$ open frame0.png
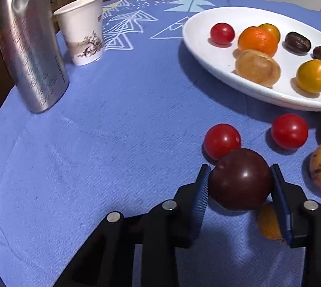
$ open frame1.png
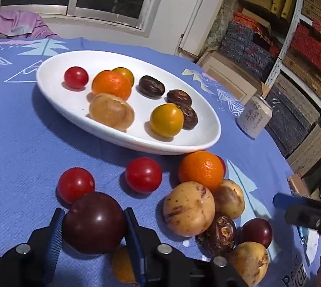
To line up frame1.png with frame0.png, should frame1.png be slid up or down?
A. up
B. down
A. up
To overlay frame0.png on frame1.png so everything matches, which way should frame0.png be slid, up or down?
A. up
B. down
B. down
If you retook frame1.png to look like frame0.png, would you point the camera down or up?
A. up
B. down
B. down
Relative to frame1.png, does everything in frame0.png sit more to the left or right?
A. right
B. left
A. right
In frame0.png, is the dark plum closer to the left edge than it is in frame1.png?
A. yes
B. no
B. no
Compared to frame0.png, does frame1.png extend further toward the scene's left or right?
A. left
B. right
B. right
